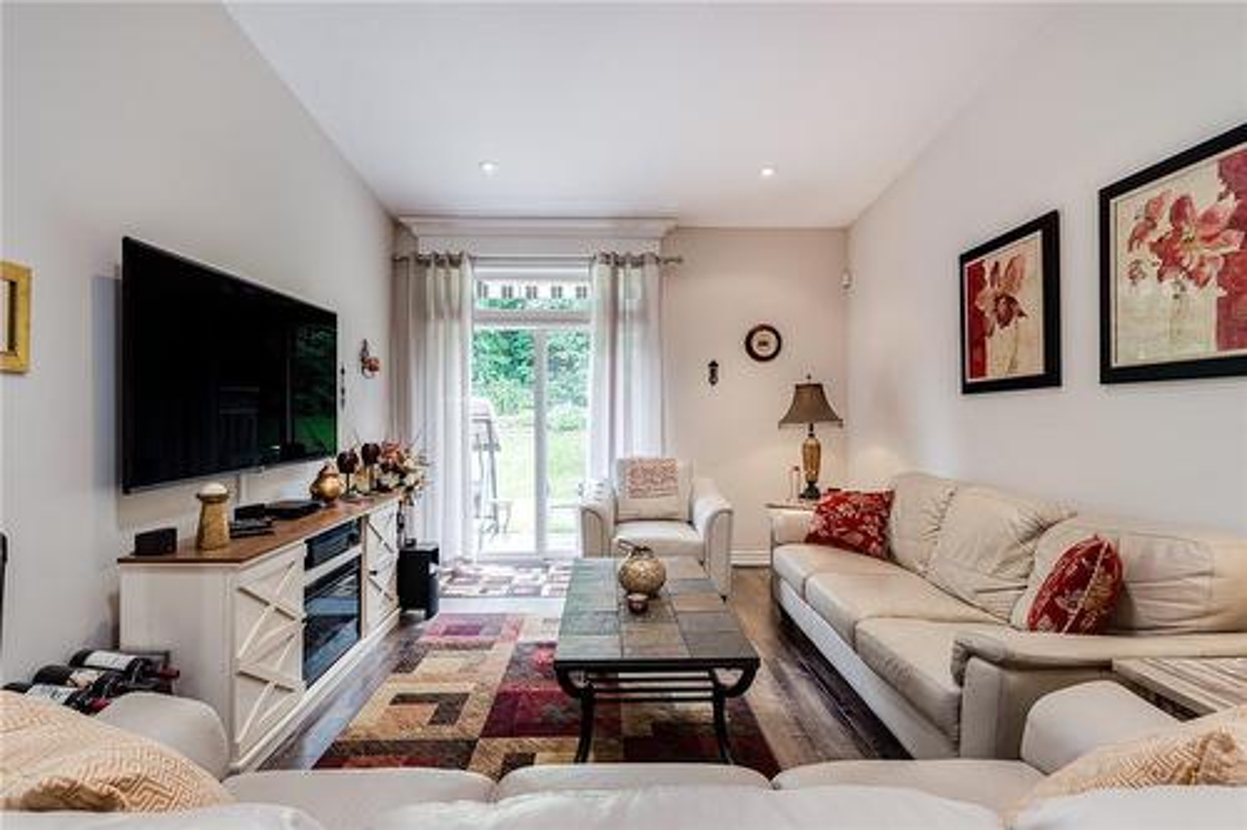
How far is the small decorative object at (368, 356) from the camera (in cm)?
440.6
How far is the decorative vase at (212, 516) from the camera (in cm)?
218.9
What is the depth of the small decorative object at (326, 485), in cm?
317.6
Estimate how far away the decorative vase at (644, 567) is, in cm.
255.5
